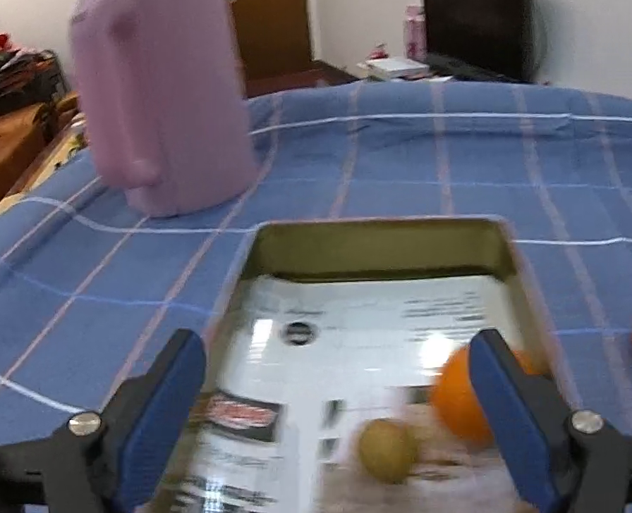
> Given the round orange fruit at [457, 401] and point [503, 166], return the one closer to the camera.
The round orange fruit at [457, 401].
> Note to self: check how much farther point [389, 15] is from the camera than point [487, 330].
2454mm.
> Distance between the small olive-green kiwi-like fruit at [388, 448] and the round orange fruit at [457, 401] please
33mm.
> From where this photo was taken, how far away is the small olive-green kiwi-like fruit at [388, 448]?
153mm.
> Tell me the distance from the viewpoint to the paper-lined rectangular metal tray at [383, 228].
248mm.
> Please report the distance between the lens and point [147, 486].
73mm.
